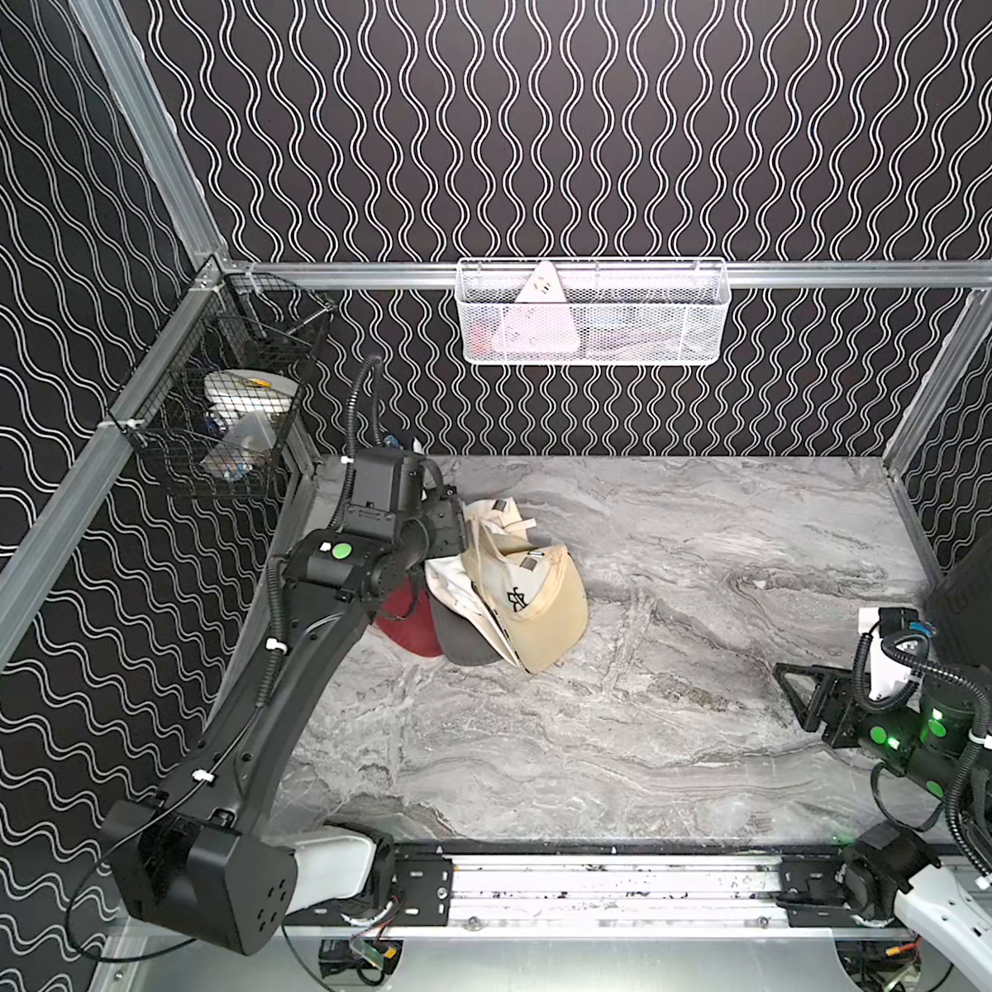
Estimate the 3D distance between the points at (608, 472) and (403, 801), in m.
0.691
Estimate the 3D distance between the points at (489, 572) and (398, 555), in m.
0.397
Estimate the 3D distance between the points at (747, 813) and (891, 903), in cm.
20.1
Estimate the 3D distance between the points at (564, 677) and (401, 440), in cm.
45.9
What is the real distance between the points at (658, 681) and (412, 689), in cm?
37.4
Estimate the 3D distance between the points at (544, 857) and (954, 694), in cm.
54.5
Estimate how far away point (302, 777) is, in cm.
85.2
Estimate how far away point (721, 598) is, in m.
1.032
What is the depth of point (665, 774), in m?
0.855
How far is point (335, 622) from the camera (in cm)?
48.5
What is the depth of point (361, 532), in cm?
57.0
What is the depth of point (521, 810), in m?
0.825
